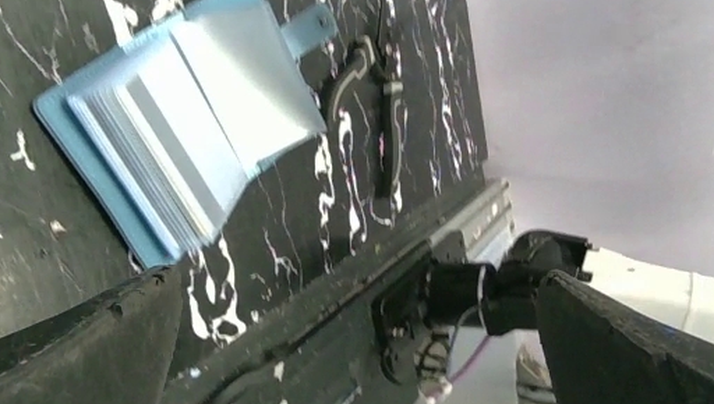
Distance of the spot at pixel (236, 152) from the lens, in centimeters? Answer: 35 centimeters
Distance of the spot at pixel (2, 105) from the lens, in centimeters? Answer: 25 centimeters
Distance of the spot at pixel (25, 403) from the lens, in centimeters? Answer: 8 centimeters
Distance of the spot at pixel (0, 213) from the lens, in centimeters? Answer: 24 centimeters
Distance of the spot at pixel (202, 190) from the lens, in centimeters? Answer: 31 centimeters
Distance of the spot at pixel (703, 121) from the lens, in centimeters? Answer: 67 centimeters
